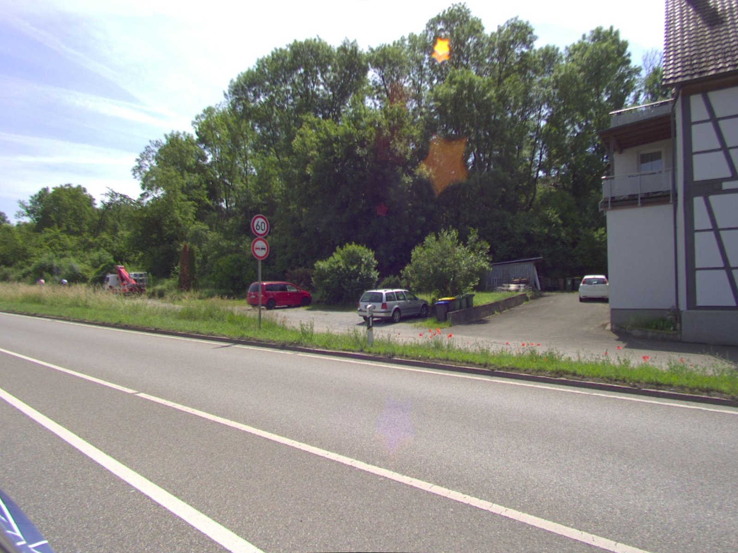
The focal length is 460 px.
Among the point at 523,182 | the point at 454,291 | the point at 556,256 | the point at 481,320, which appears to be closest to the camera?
the point at 481,320

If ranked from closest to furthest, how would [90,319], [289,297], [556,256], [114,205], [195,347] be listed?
1. [195,347]
2. [90,319]
3. [289,297]
4. [556,256]
5. [114,205]

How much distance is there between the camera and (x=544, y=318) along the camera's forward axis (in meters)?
21.2

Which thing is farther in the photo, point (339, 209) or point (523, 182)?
point (523, 182)

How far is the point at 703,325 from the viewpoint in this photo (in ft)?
46.6

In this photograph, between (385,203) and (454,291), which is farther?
(385,203)

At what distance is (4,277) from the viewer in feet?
224

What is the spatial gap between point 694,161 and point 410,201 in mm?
23935

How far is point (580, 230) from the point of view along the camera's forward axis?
3891 cm

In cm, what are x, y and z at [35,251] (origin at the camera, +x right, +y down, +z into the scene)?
(-5279, -387, 7238)

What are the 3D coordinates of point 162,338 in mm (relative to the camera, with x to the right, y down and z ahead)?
(-5956, 1719, 13224)

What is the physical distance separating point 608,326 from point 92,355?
687 inches

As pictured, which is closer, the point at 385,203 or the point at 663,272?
the point at 663,272

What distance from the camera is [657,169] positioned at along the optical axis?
761 inches

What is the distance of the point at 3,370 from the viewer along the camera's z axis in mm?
8052

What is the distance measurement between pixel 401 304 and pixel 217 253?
3774 centimetres

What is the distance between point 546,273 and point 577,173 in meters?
16.6

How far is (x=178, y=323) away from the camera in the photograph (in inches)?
591

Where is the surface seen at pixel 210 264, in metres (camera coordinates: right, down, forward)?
(-17.00, -1.22, 49.09)

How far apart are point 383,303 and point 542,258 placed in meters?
21.8

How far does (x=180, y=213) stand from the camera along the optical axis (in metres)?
55.4

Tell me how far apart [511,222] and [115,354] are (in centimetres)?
3427

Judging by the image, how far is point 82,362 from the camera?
29.6 feet
